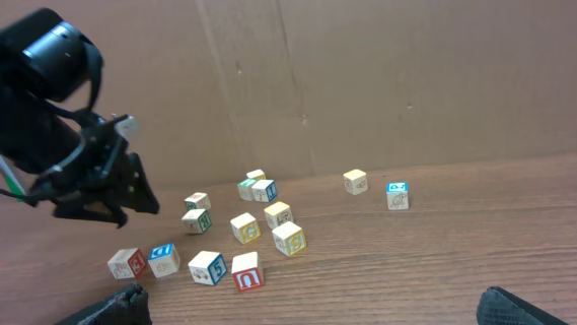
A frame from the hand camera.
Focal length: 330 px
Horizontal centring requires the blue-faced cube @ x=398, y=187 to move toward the left.
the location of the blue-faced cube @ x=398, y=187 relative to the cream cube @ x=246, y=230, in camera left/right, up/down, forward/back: 220 mm to the right, 62 mm up and 6 mm forward
